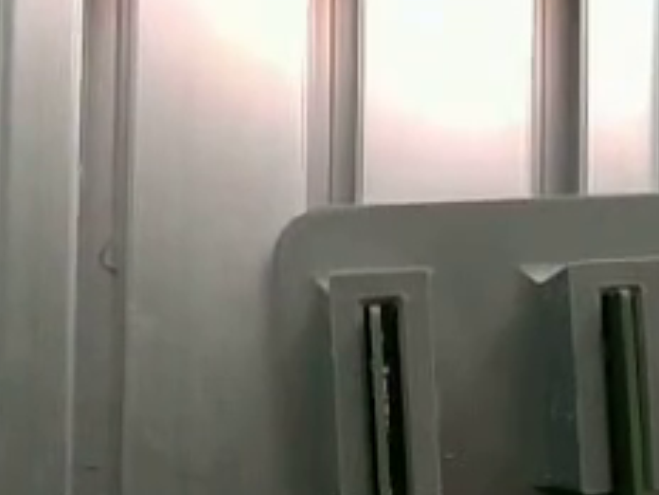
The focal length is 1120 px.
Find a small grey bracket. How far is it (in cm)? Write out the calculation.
Pixel: (575, 442)
Endpoints: (601, 263), (610, 488)
Size in the image = √((610 − 601)² + (488 − 263)²) = 225 px
Real size ≈ 3.4 cm
Distance = focal length × real size / size in the image = 1120 × 3.4 / 225 = 16.9 cm
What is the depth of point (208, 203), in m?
0.195
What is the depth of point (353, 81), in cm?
20.1
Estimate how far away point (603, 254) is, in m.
0.192
